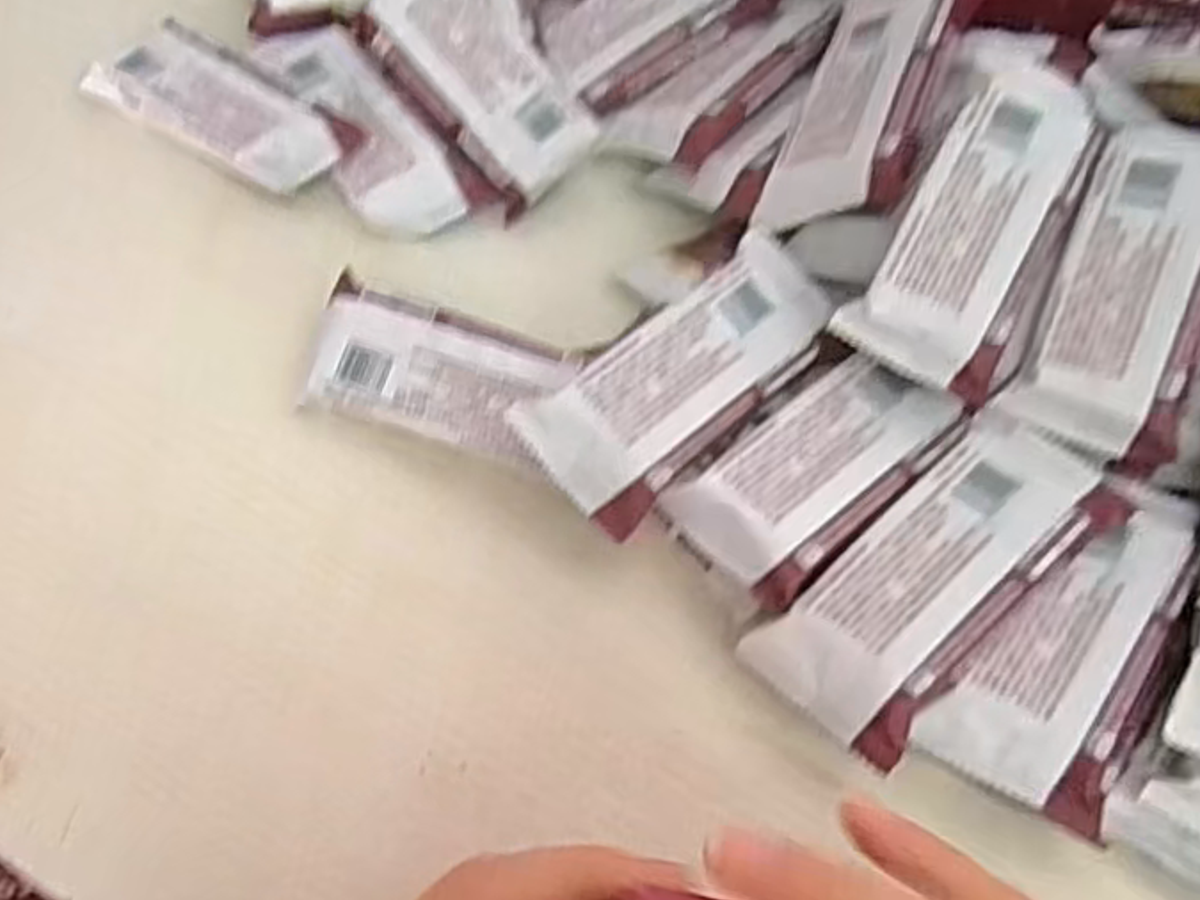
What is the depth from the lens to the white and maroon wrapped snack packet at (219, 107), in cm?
41.2
